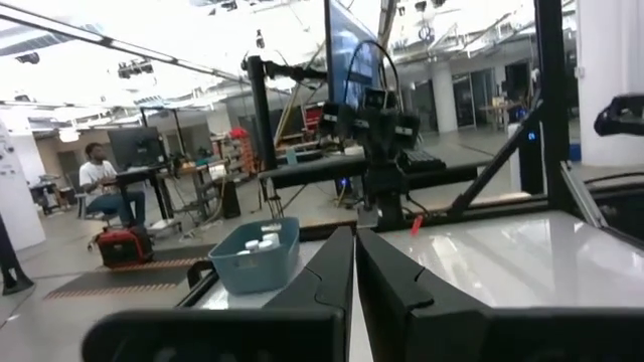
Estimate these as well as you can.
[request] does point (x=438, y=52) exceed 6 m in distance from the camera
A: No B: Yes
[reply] A
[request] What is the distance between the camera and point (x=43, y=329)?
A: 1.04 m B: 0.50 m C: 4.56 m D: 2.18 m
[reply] D
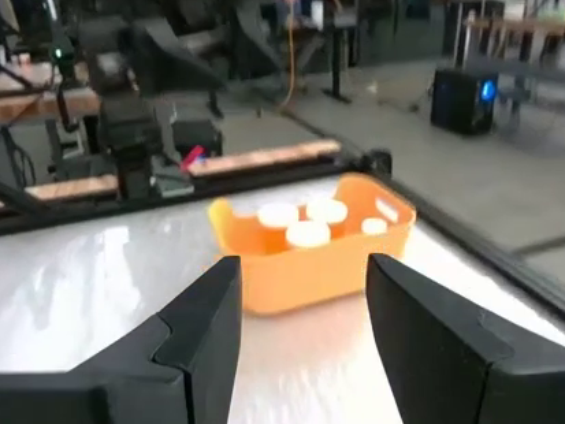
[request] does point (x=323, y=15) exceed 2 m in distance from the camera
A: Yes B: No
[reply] A
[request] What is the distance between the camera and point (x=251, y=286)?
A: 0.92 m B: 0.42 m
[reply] B
